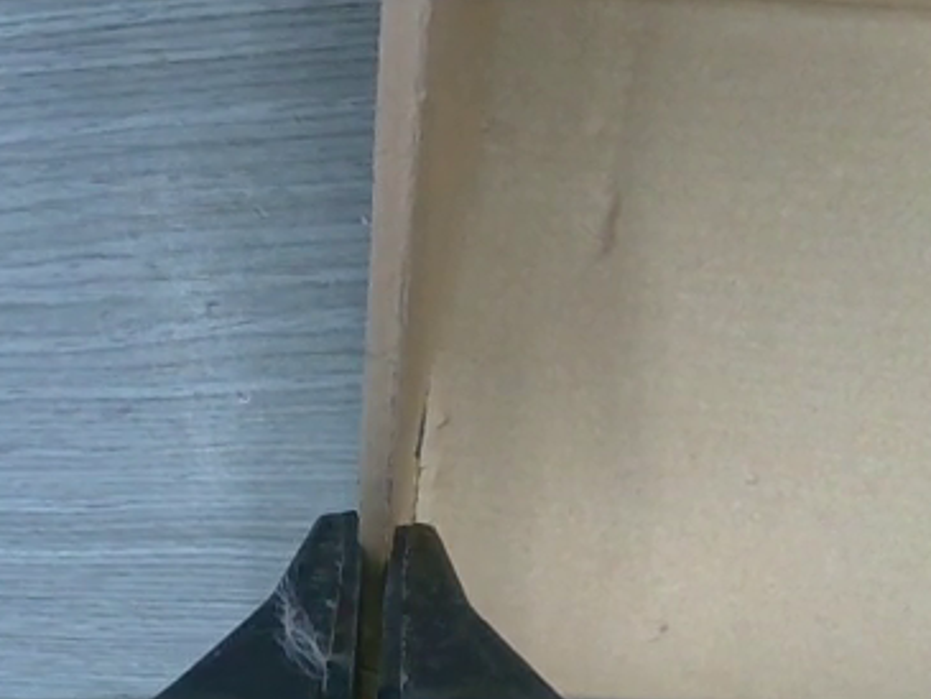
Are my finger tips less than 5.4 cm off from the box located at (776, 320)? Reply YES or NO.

NO

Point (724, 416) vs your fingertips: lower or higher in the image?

higher

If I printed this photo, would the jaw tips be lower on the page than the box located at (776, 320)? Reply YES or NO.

YES

